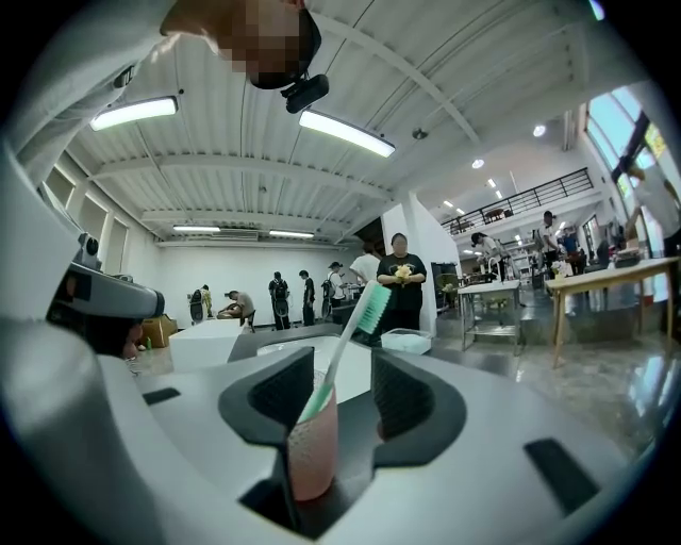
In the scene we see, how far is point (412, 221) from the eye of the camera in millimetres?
2381

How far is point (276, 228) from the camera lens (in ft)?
11.643

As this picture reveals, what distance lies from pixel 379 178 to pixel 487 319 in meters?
2.651

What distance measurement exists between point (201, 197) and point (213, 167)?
1.123 metres

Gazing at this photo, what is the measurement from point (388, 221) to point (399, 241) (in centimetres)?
173.7

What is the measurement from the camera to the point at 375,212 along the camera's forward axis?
10.060ft

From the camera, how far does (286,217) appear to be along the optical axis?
3.294m

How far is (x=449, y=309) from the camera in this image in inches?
100.21

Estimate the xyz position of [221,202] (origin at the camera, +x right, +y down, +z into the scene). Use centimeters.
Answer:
(-220.5, -125.6, 243.4)

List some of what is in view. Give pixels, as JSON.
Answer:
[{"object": "cup", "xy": [311, 447]}, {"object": "toothbrush", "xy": [346, 339]}]

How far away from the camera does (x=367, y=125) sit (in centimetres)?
139.7

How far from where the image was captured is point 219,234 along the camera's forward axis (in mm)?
3314

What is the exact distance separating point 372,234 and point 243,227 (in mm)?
3180

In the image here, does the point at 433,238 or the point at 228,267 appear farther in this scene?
the point at 228,267

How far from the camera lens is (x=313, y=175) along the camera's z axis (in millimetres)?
2045

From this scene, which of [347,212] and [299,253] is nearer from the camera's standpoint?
[347,212]

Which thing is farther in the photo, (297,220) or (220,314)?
(297,220)

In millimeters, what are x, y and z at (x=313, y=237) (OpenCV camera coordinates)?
(-750, -878, 4185)
